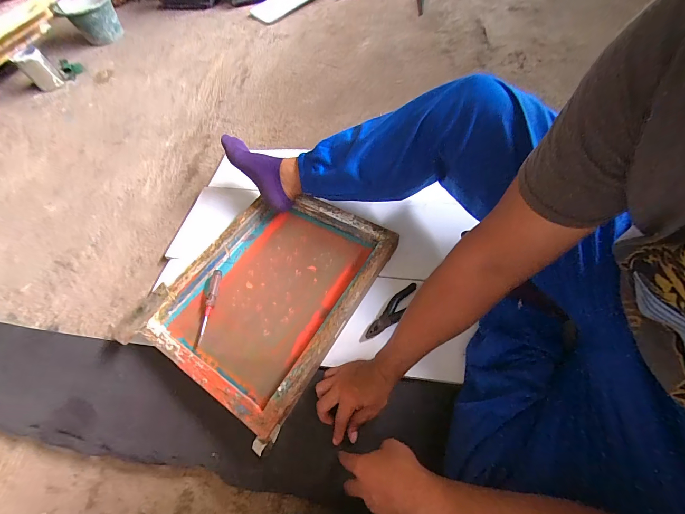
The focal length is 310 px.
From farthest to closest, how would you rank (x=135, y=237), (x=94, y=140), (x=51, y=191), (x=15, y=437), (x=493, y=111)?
(x=94, y=140) → (x=51, y=191) → (x=135, y=237) → (x=15, y=437) → (x=493, y=111)

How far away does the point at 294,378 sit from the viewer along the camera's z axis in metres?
0.53

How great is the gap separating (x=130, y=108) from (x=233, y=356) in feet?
3.37

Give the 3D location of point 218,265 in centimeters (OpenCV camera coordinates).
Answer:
(-28.1, 2.0, 70.6)

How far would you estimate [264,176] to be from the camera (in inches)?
28.72

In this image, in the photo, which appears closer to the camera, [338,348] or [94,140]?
[338,348]

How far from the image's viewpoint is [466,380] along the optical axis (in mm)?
515

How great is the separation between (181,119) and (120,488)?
39.54 inches

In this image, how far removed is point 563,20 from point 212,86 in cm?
130.7

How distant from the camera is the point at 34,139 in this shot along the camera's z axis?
1.02 m

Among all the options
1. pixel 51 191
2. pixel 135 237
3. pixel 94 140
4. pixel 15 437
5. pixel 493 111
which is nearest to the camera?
pixel 493 111

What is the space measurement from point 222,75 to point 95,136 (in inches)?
18.25

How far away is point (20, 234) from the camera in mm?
818

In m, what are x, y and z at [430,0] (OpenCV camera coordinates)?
(0.354, -1.031, 1.251)

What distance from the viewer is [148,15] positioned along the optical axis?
133.5cm

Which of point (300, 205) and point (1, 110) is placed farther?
point (1, 110)

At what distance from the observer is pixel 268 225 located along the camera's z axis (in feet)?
2.47

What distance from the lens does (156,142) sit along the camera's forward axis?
3.245 ft

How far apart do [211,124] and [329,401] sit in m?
0.91

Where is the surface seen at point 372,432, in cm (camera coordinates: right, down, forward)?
(5.0, 29.0, 51.2)

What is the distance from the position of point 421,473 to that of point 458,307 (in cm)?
21.0

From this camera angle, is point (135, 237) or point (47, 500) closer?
point (47, 500)

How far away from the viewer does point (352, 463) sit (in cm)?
44.7
